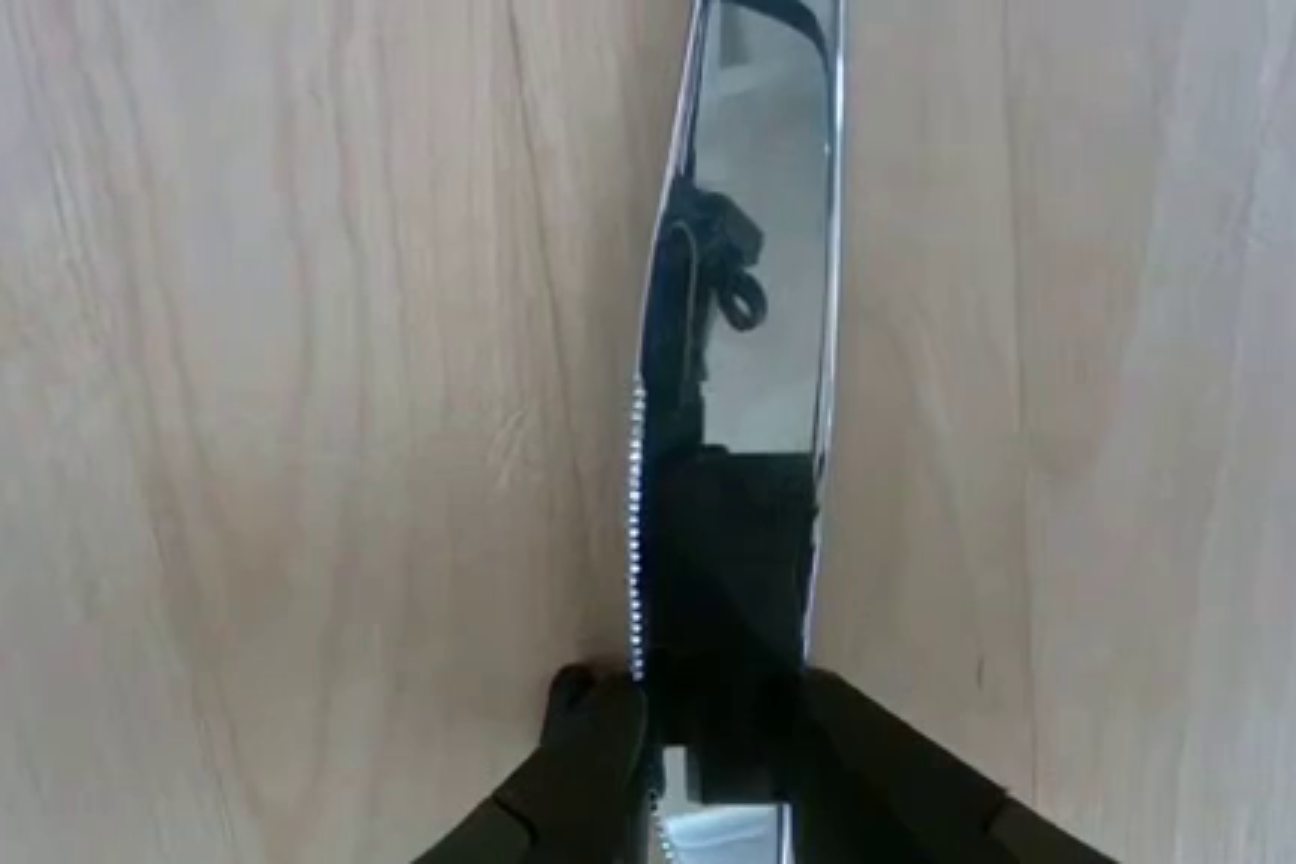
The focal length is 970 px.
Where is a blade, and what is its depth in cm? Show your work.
Location: (739, 298)
Edges: (631, 470), (820, 481)
Size in the image = √((820 - 631)² + (481 - 470)²) = 189 px
Actual size ≈ 1.9 cm
Distance from the camera = focal length · actual size / size in the image = 970 · 1.9 / 189 = 9.8 cm
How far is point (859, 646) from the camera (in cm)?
10.4
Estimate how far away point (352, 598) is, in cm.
10.2
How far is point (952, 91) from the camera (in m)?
0.091
